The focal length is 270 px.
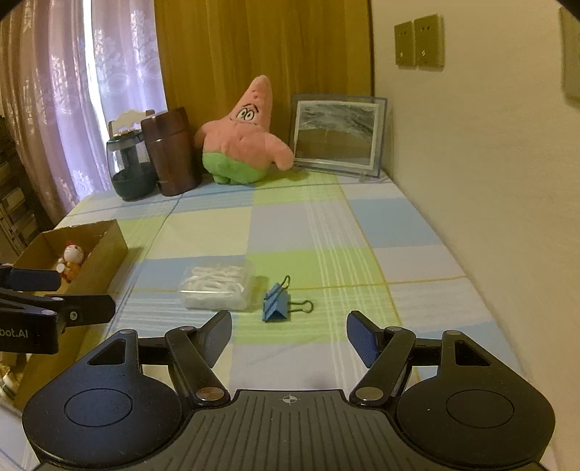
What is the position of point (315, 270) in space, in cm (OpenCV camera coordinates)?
(3.3, 2.5, 33.8)

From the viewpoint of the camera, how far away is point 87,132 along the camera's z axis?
1236 millimetres

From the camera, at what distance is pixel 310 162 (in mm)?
587

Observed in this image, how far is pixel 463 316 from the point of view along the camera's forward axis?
0.823 ft

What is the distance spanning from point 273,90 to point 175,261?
444 millimetres

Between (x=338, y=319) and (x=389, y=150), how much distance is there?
43.3 centimetres

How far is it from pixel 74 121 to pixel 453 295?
6.600 feet

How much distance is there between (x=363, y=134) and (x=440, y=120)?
0.209m

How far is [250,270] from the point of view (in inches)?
12.60

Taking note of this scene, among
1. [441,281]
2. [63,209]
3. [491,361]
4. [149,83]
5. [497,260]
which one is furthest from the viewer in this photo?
[63,209]

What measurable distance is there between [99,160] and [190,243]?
153.3cm

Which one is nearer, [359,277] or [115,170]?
[359,277]

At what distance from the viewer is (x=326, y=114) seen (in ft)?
1.743

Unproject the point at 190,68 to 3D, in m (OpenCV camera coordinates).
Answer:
(-0.231, -0.426, 0.499)

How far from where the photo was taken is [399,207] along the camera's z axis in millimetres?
446

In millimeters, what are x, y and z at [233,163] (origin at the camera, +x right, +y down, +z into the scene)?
(-110, -175, 518)

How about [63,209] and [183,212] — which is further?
[63,209]

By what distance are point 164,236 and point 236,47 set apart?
17.59 inches

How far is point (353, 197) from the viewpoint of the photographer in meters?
0.485

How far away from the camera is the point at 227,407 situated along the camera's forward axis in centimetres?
5.2

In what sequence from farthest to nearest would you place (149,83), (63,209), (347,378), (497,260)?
(63,209)
(149,83)
(497,260)
(347,378)

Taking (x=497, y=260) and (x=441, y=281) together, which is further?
(x=441, y=281)

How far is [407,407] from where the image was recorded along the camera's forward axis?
5.0cm
